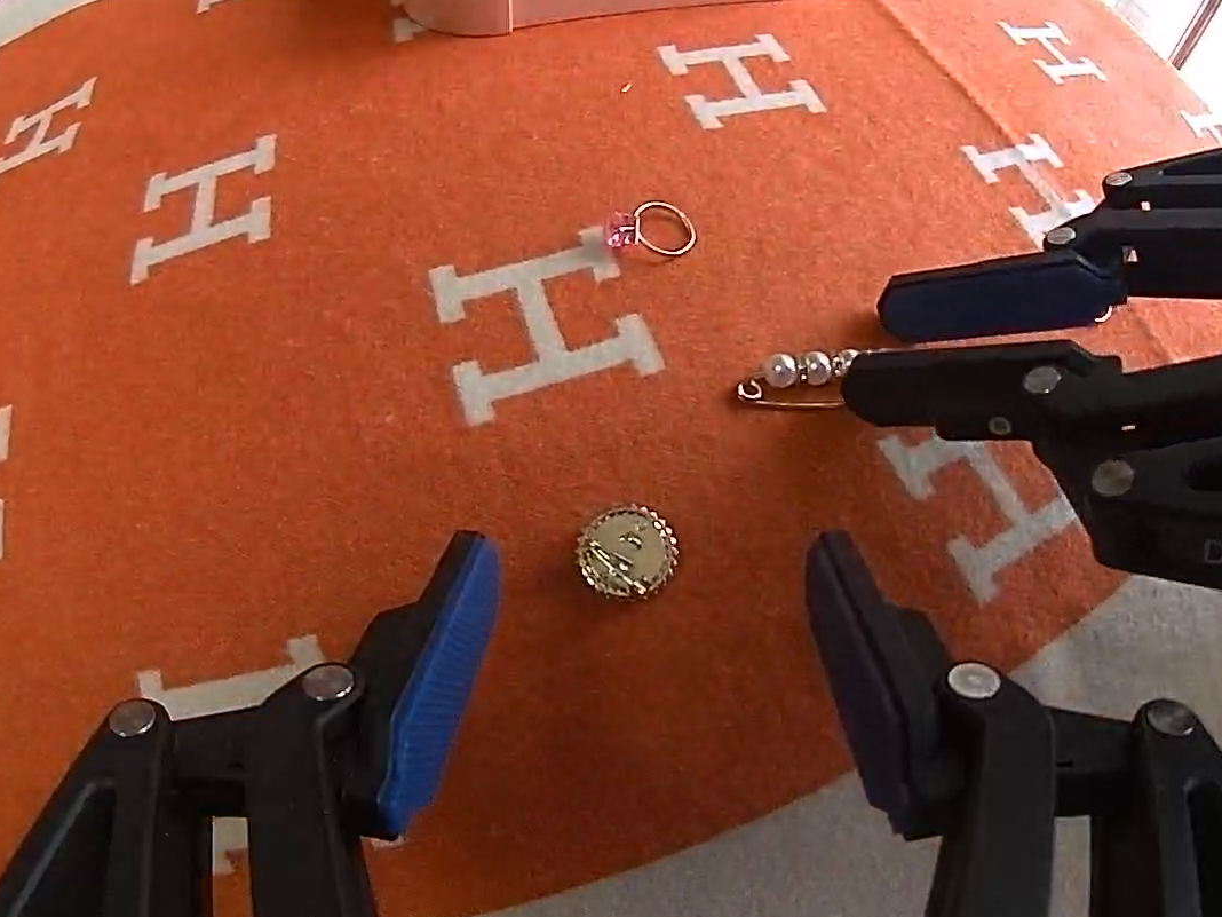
**Camera-to-pin seen at (799, 378) range? [inches]
(Use absent if it's out of view.)**
~6.3 inches.

**Do you see a pink stone anywhere?**
Yep.

**is there a round gold brooch here**
Yep.

